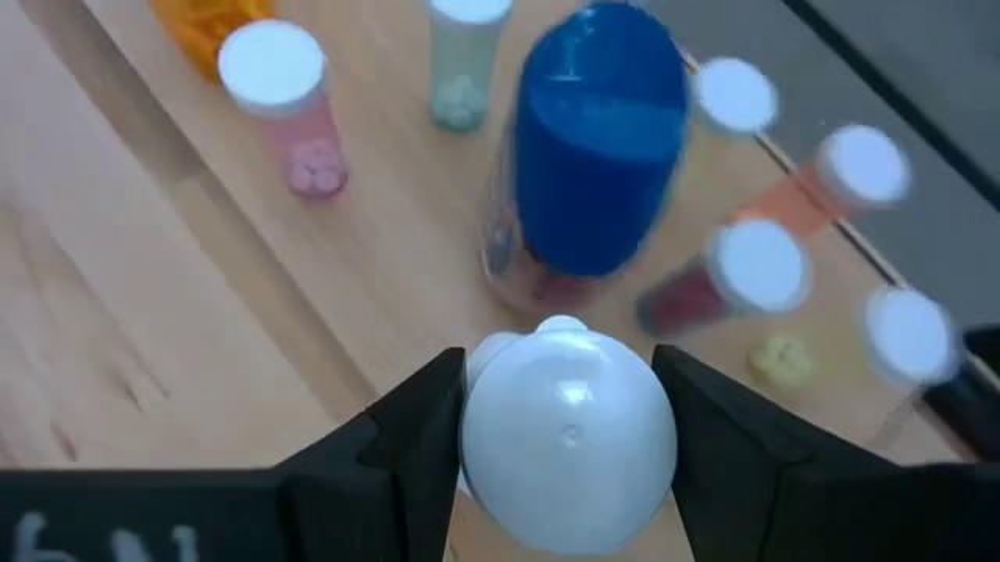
Would you need to slide right to line up with the pink medicine bottle at (272, 60)? (yes/no)
Answer: no
Find the gripper displacement, left-right and up-down in the camera view, that aligns it with the yellow bottle at (207, 28).
Answer: left by 11.5 cm, up by 7.8 cm
by how far is the pink medicine bottle at (272, 60) above or below the gripper axis in the wrist cam image
Answer: up by 6.5 cm
